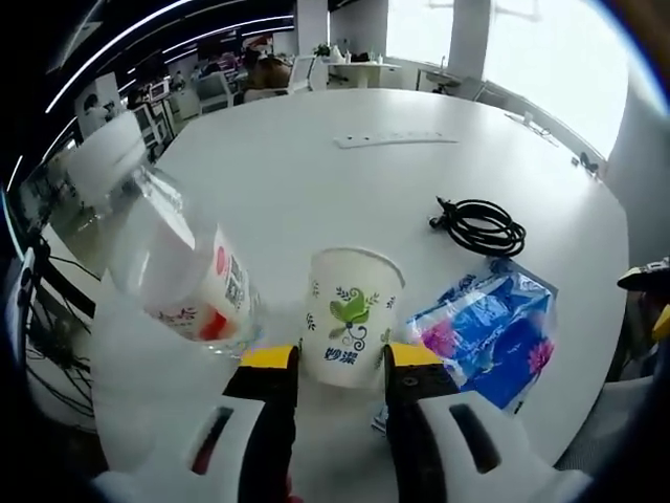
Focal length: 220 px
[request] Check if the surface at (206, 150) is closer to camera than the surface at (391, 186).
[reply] No
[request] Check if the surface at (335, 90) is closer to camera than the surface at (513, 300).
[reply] No
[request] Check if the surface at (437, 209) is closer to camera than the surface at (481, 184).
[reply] Yes
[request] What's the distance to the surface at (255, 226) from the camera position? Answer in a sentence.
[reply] In this image, the depth of the surface at (255, 226) is roughly 0.243 meters.
